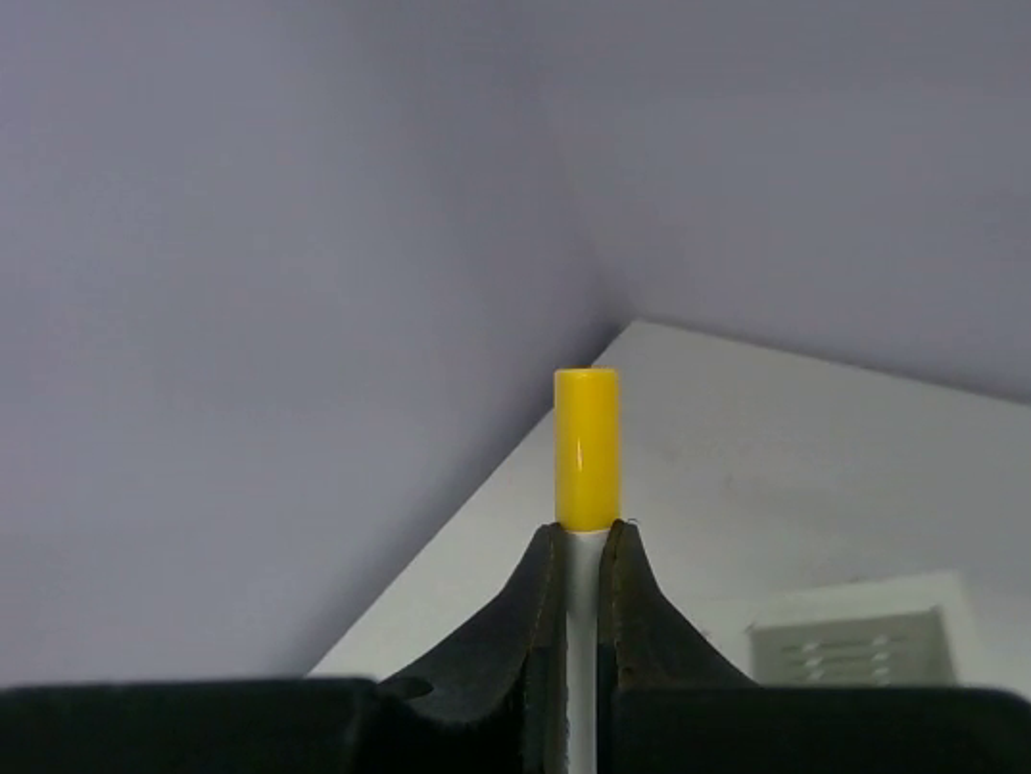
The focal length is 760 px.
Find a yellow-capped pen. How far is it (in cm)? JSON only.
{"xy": [586, 392], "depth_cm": 14.4}
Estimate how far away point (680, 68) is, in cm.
50.4
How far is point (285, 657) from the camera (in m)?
0.52
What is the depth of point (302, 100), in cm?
44.9
